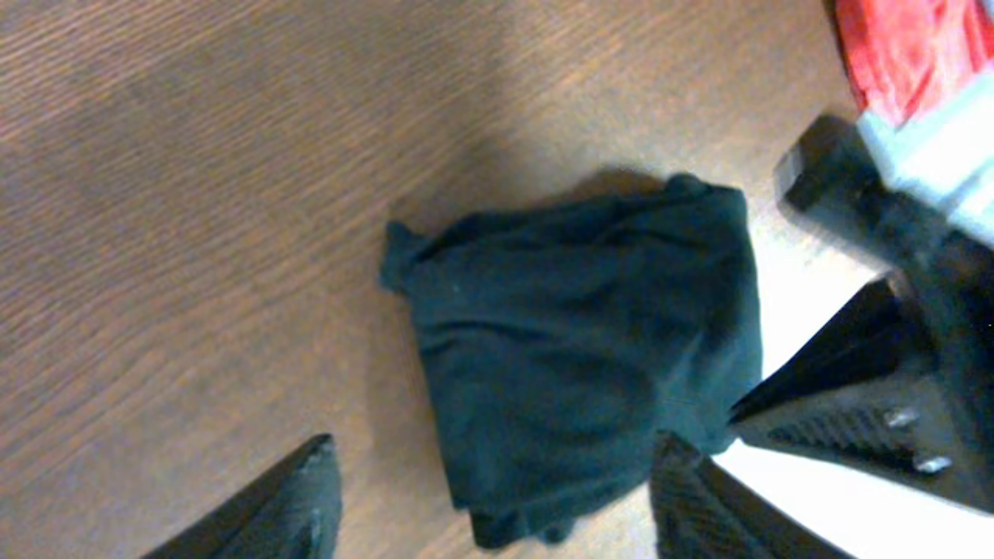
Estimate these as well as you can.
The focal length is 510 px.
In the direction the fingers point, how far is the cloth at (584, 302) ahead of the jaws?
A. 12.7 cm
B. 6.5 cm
A

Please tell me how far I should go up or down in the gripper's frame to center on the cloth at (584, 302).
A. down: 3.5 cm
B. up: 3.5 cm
A

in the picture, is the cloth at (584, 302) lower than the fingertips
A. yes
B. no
B

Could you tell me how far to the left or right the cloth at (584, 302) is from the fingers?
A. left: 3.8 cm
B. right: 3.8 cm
B

